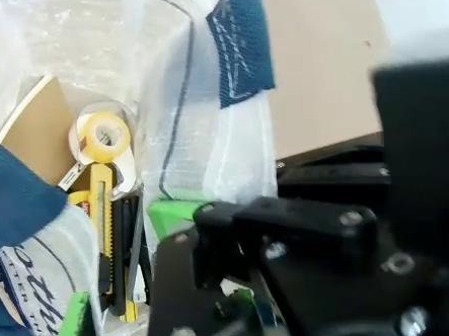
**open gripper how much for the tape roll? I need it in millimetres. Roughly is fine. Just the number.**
53

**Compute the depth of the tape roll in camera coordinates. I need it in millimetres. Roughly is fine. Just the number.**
366

